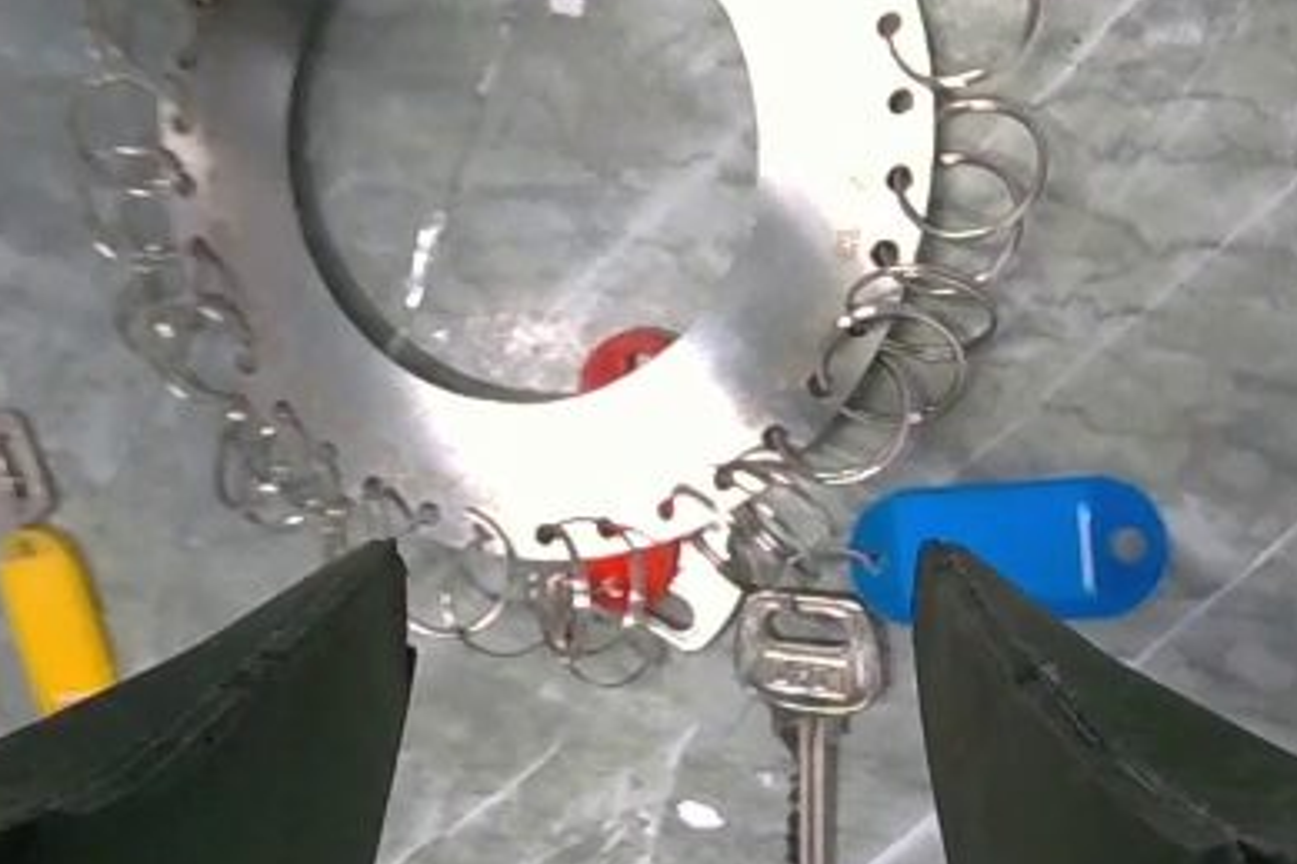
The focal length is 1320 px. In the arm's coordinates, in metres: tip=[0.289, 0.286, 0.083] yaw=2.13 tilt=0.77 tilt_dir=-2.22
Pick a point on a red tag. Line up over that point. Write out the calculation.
Red tag: at (635, 348)
Going straight down, the gripper lands at: (816, 456)
Error right in the picture: about -0.031 m
Error up in the picture: about 0.017 m
Picture right, in the arm's axes = (cos(yaw), sin(yaw)) = (cos(2.13), sin(2.13)) = (-0.531, 0.848)
Picture up, in the arm's axes = (-sin(yaw), cos(yaw)) = (-0.848, -0.531)
Move = error right * picture right + error up * picture up = -0.031 * (-0.531, 0.848) + 0.017 * (-0.848, -0.531) = (0.002, -0.035) m
Goal = tip + move = (0.289, 0.286) + (0.002, -0.035) = (0.291, 0.251) m
Length of the move = sqrt(0.002^2 + (-0.035)^2) = 0.035 m
Lined up before moving (within 0.02 m)? 0.035 >= 0.02, so no
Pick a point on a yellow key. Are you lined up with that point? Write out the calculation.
Yellow key: at (45, 575)
Going straight down, the gripper lands at: (816, 456)
Error right in the picture: about -0.161 m
Error up in the picture: about -0.034 m
Picture right, in the arm's axes = (cos(yaw), sin(yaw)) = (cos(2.13), sin(2.13)) = (-0.531, 0.848)
Picture up, in the arm's axes = (-sin(yaw), cos(yaw)) = (-0.848, -0.531)
Move = error right * picture right + error up * picture up = -0.161 * (-0.531, 0.848) + (-0.034) * (-0.848, -0.531) = (0.114, -0.118) m
Goal = tip + move = (0.289, 0.286) + (0.114, -0.118) = (0.403, 0.168) m
Length of the move = sqrt(0.114^2 + (-0.118)^2) = 0.164 m
Lined up (within 0.02 m)? 0.164 >= 0.02, so no
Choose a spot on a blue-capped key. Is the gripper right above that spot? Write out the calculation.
Blue-capped key: at (1081, 542)
Going straight down, the gripper lands at: (816, 456)
Error right in the picture: about 0.042 m
Error up in the picture: about -0.010 m
Picture right, in the arm's axes = (cos(yaw), sin(yaw)) = (cos(2.13), sin(2.13)) = (-0.531, 0.848)
Picture up, in the arm's axes = (-sin(yaw), cos(yaw)) = (-0.848, -0.531)
Move = error right * picture right + error up * picture up = 0.042 * (-0.531, 0.848) + (-0.010) * (-0.848, -0.531) = (-0.014, 0.041) m
Goal = tip + move = (0.289, 0.286) + (-0.014, 0.041) = (0.275, 0.327) m
Length of the move = sqrt((-0.014)^2 + 0.041^2) = 0.043 m
Lined up (within 0.02 m)? 0.043 >= 0.02, so no
